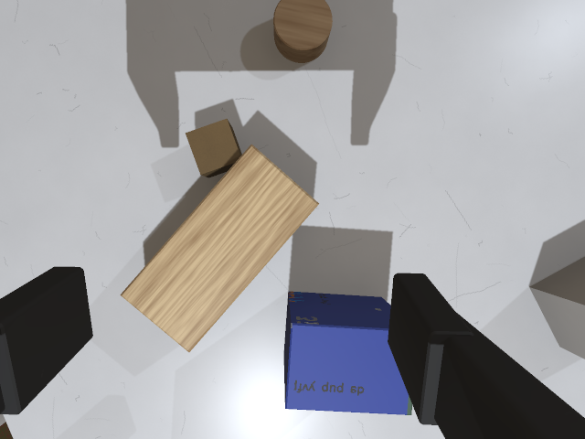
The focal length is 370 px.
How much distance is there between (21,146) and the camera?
0.244m

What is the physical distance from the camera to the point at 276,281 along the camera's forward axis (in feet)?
0.831

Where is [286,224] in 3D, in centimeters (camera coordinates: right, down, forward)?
(-0.3, 0.3, 21.1)

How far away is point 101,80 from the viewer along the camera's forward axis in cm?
24.5

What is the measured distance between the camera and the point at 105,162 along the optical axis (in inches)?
9.71

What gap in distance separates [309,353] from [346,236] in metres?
0.093

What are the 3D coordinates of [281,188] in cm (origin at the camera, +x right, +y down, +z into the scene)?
(-0.6, -1.7, 21.0)

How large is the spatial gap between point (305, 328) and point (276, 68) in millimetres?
168

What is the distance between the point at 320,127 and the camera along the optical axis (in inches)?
9.86

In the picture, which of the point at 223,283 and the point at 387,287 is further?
the point at 387,287

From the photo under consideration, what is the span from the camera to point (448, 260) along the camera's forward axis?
0.257m

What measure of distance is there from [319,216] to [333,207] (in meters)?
0.011

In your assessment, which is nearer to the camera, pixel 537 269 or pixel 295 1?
pixel 295 1

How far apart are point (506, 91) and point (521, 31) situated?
41 millimetres

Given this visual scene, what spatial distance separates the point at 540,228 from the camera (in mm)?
258

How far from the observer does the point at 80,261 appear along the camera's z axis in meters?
0.249
